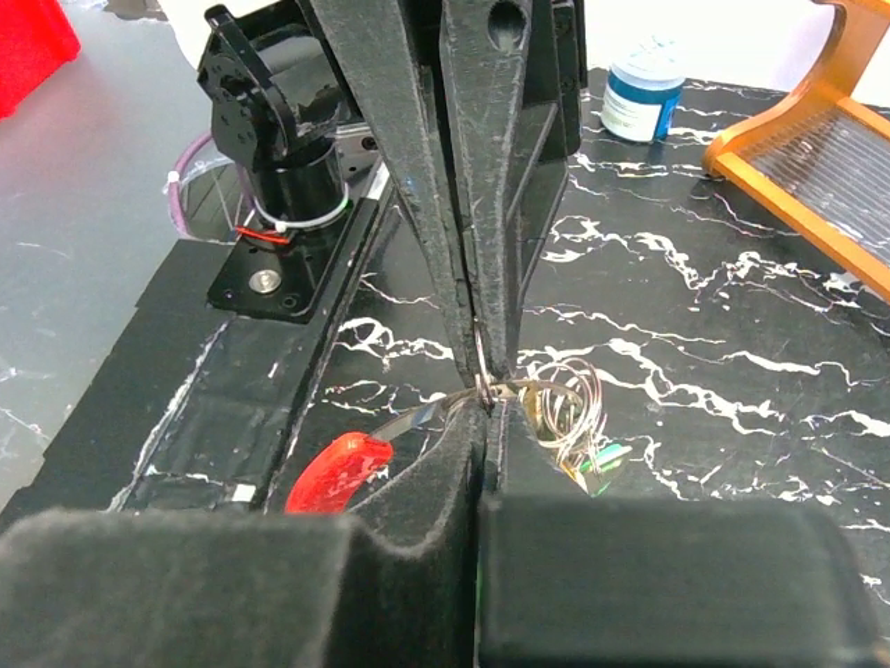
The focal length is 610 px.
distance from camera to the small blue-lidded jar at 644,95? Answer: 49.8 centimeters.
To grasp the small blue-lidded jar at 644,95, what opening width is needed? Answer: 6.5 centimeters.
